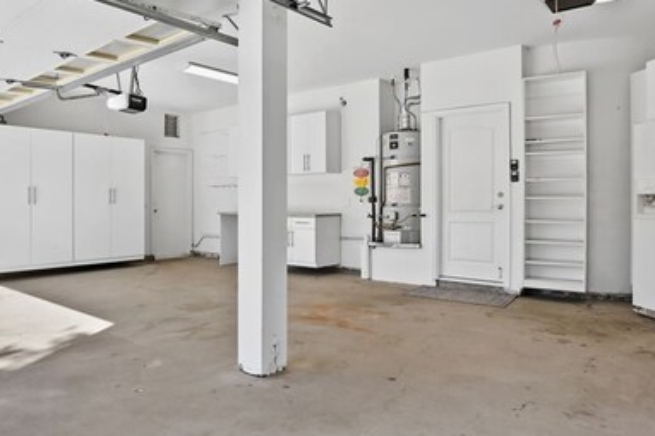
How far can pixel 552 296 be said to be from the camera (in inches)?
232

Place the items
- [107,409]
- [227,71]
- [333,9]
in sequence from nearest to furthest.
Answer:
[107,409]
[333,9]
[227,71]

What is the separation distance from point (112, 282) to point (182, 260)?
244 centimetres

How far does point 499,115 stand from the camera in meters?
6.06

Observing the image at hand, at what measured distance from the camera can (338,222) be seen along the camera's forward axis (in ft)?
25.6

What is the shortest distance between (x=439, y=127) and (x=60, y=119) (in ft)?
19.6

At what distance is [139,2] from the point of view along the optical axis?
11.2 feet

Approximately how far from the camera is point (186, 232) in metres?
9.69

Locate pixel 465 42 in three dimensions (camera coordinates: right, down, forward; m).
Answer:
(1.52, -1.96, 5.67)

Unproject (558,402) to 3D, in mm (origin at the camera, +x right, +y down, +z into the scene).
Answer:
(1281, 1027, 2949)

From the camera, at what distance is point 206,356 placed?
3.66 m

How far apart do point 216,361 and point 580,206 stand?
4381 millimetres

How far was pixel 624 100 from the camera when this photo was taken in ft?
18.5

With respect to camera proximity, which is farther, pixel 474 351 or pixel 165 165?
pixel 165 165

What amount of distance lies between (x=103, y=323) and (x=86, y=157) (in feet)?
13.0

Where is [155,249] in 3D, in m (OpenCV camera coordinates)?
(-3.18, 0.58, 9.15)

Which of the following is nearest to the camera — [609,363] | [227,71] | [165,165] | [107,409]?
[107,409]

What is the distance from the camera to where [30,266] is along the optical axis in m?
7.04

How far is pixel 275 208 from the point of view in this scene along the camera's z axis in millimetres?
3276

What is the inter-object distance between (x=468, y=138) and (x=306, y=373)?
401 cm

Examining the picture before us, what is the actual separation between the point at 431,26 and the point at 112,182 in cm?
549

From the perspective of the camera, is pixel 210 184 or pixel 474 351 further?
pixel 210 184

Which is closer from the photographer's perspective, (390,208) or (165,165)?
(390,208)
